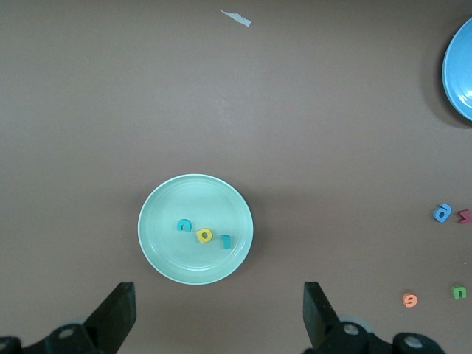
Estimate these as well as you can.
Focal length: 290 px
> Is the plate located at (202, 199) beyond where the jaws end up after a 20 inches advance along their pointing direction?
no
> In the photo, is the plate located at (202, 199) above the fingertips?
yes
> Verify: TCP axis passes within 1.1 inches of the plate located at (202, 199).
no
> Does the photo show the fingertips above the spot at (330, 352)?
yes
